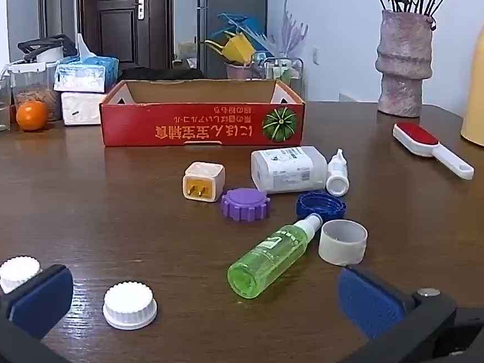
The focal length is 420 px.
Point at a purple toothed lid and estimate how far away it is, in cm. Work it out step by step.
Location: (245, 205)
Edge pixels: (220, 204), (270, 204)
Size in the image = 270 - 220 = 50 px
Physical size ≈ 5.4 cm
Depth = focal length * physical size / size in the image = 420 * 5.4 / 50 = 45.4 cm
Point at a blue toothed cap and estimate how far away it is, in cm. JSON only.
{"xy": [320, 207], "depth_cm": 44.1}
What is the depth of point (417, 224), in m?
0.43
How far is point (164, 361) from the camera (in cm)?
26.2
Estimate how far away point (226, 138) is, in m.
0.67
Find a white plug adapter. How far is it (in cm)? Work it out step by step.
Location: (203, 182)
Edge pixels: (182, 180), (224, 184)
Size in the image = sqrt((224 - 182)^2 + (184 - 180)^2) = 42 px
Physical size ≈ 5.0 cm
Depth = focal length * physical size / size in the image = 420 * 5.0 / 42 = 50.0 cm
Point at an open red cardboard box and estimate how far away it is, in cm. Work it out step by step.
Location: (203, 126)
Edge pixels: (100, 113), (304, 113)
Size in the image = 304 - 100 = 204 px
Physical size ≈ 32.8 cm
Depth = focal length * physical size / size in the image = 420 * 32.8 / 204 = 67.5 cm
